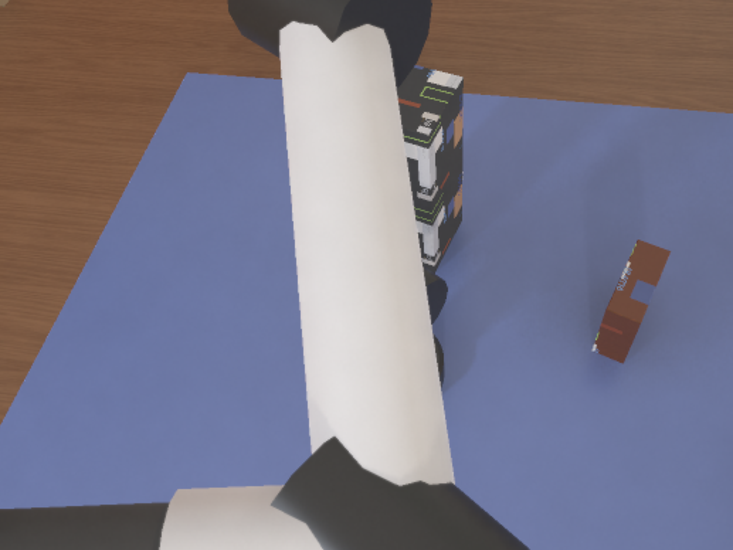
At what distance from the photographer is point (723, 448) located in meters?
0.552

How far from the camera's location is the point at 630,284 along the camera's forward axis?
0.569 m

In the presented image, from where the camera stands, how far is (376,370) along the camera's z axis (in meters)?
0.227

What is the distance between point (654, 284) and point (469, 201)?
9.22 inches

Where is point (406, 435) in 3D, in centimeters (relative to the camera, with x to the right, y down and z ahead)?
(1.3, 5.2, 22.0)

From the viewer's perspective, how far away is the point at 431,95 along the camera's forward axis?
1.834ft

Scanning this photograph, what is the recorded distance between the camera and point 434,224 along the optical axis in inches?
24.80

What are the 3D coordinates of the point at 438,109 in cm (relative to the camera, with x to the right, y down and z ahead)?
(5.9, -13.3, 54.9)

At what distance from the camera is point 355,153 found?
0.845ft

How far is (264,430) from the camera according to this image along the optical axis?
2.012 feet

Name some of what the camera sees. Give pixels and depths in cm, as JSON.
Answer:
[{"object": "box", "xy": [630, 301], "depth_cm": 56.0}]

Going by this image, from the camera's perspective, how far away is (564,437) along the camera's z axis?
1.887ft
